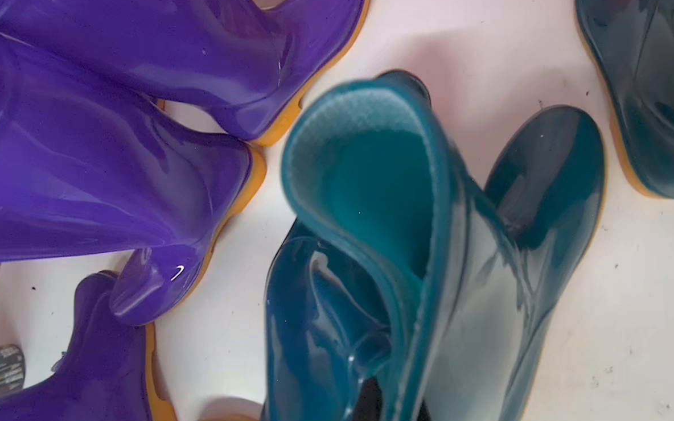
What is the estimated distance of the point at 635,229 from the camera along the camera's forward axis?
284 millimetres

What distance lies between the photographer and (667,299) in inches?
10.61

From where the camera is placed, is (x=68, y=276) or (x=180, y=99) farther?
(x=68, y=276)

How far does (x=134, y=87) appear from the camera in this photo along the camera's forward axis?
1.071ft

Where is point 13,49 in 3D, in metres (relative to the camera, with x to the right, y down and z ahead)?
(-0.184, -0.088, 0.245)

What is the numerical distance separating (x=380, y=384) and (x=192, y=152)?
1.123ft

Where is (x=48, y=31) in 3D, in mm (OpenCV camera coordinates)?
(-174, -104, 256)

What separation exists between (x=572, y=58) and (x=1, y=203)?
0.45 metres

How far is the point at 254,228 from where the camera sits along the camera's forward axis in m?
0.47

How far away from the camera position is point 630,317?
0.28m

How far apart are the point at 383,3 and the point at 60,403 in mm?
507

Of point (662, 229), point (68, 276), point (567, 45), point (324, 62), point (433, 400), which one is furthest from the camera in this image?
point (68, 276)

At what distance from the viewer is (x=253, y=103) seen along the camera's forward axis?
0.40m

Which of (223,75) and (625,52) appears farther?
(223,75)

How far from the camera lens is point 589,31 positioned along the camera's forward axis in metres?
0.29

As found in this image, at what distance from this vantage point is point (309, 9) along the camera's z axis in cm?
40.8

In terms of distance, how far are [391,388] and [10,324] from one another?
0.78 meters

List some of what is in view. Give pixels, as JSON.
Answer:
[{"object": "teal boot", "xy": [463, 287]}]
